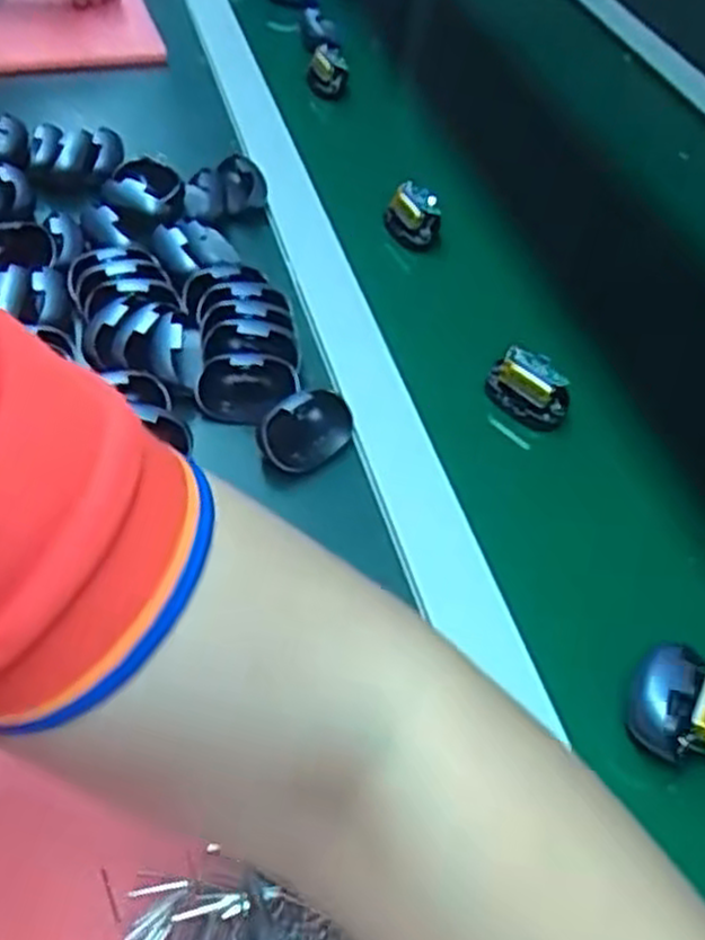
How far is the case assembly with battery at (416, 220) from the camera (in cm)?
64.8
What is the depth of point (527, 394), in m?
0.517
